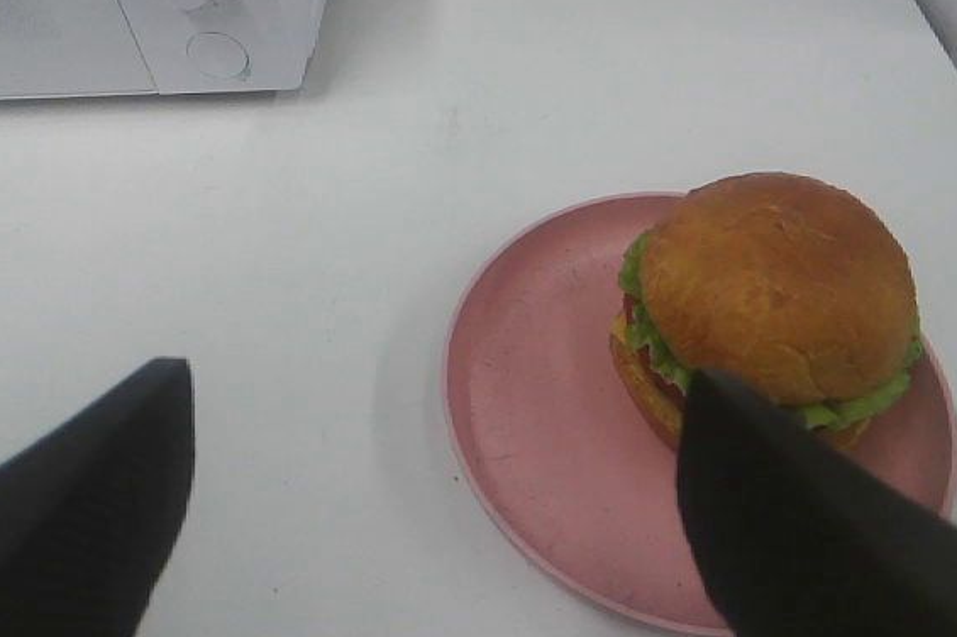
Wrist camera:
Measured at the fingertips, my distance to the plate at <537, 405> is twenty-eight centimetres.
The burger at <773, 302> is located twenty-two centimetres from the end effector's fingertips.
